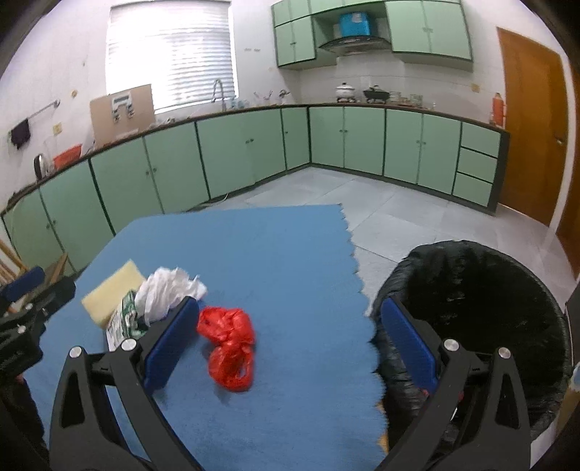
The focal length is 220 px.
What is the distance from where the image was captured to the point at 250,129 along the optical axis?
178.4 cm

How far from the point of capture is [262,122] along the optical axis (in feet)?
6.057

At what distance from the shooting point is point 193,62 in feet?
5.001

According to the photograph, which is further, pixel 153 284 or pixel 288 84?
pixel 288 84

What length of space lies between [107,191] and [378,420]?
170.8 cm

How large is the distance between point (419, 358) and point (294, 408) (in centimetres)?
14.3

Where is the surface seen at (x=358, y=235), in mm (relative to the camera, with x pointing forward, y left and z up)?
(1279, -387, 14)

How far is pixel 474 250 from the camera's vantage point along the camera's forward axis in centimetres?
27.8

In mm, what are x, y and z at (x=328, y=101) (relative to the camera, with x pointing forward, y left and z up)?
(2446, -459, 1746)

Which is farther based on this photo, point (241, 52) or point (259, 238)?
point (241, 52)

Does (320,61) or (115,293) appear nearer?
(115,293)

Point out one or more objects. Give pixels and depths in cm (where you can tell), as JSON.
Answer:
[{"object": "grey tiled floor", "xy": [381, 214], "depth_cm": 147.7}, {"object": "trash bin", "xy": [482, 311]}, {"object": "knotted red plastic bag", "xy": [228, 347], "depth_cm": 18.1}]

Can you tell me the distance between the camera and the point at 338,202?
1669 mm

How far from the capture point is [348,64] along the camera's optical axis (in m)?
2.006

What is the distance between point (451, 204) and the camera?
1.537 meters

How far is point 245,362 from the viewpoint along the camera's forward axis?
18.6cm

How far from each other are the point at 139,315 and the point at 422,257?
357 millimetres

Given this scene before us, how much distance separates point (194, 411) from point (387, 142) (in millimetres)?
2181
